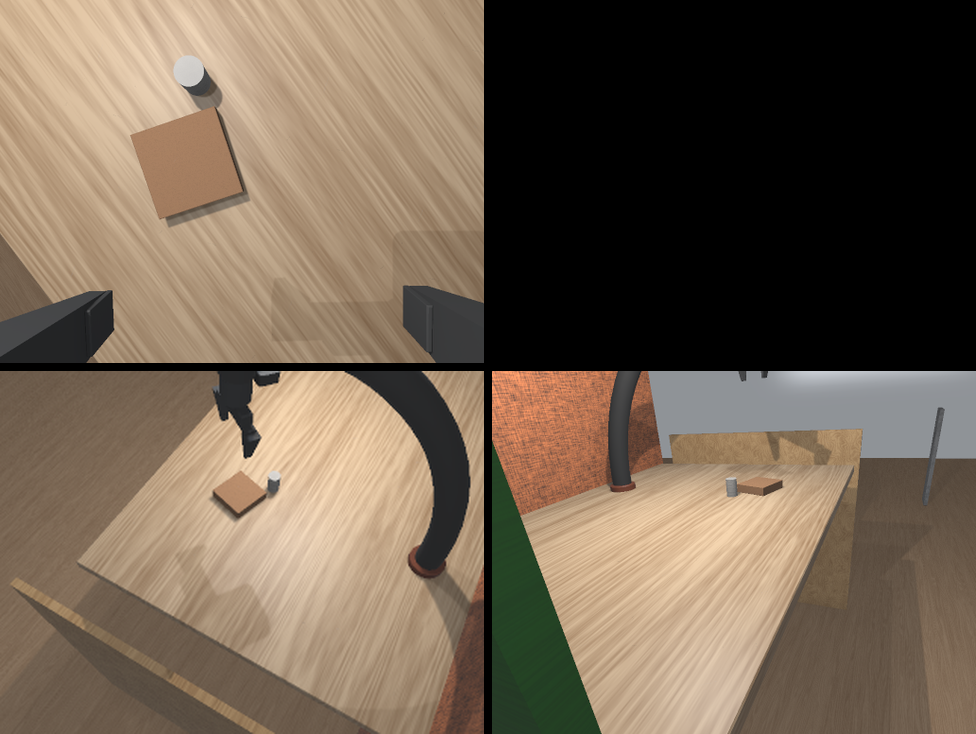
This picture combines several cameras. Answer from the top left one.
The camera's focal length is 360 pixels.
(1) For this image, determine the depth of the box seen at <187, 162>. Tell me briefly.
Solution: Close to 42.4cm.
(2) Is the cylinder seen at <192, 75> less than 22cm out from the lens? Yes or no?
Solution: no
(3) What's the camera's distance to the spot at <100, 354>? Answer in a sentence.
Solution: I'd estimate 47.0cm.
(4) Looking at this photo, what's the depth of the spot at <318, 324>? Answer in a sentence.
Solution: It's roughly 45.4cm from the lens.
